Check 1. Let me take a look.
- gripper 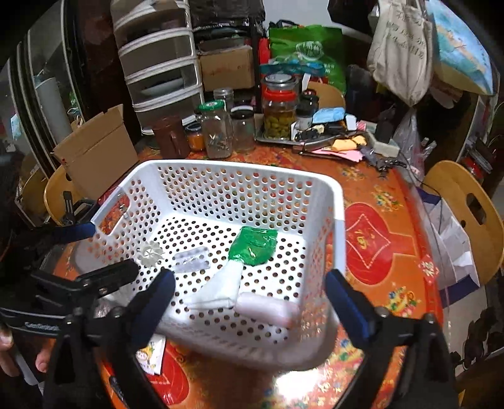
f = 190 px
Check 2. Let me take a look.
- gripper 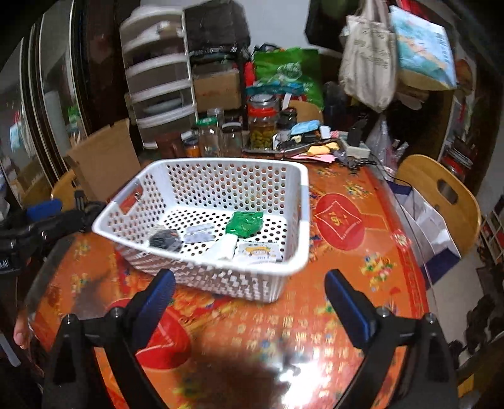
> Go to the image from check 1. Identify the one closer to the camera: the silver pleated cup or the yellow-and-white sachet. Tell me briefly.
Should be the yellow-and-white sachet.
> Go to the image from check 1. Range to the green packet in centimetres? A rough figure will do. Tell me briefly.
The camera is 29 cm from the green packet.
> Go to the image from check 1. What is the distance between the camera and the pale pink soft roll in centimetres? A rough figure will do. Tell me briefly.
I'd estimate 21 cm.
